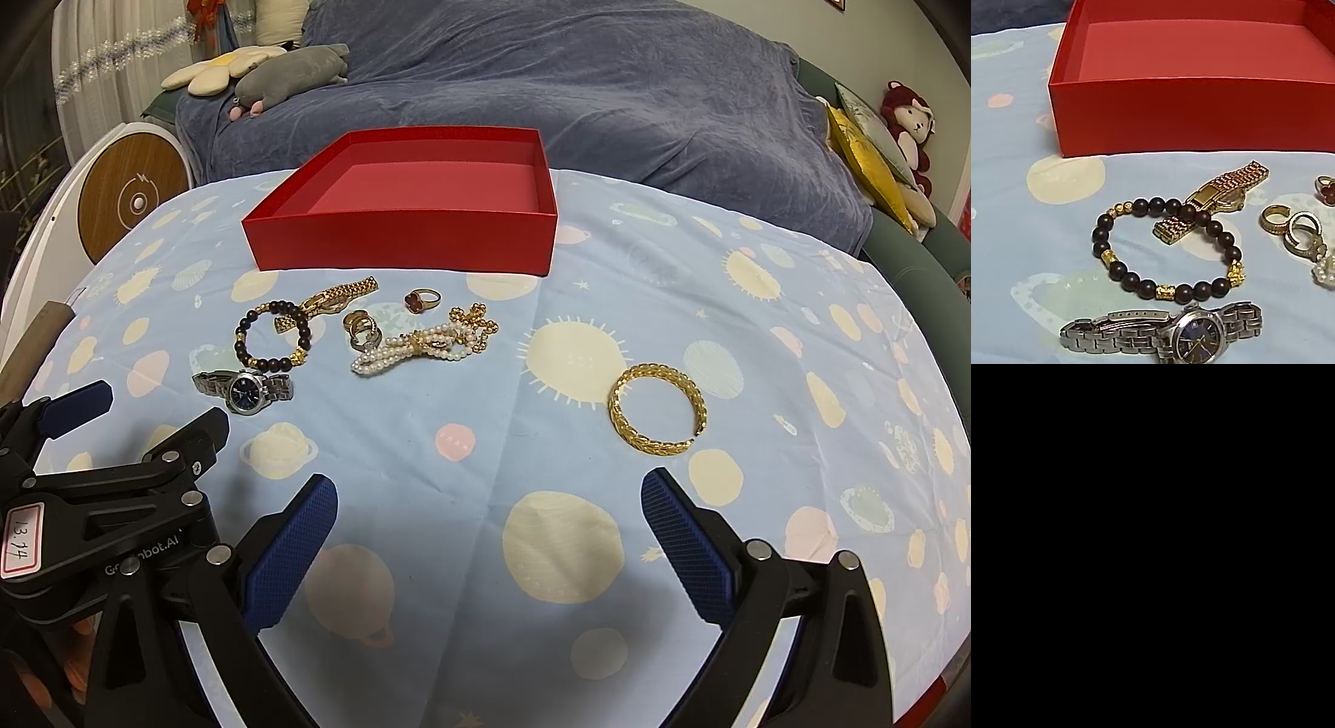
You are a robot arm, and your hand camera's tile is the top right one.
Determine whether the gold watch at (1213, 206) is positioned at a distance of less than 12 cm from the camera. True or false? False
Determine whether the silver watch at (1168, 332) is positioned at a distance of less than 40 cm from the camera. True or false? True
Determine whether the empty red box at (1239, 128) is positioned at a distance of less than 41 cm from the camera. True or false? True
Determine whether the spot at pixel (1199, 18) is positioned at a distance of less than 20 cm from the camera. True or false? False
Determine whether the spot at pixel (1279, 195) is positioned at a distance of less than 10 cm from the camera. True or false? False
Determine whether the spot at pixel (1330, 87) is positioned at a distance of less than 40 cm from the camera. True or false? True
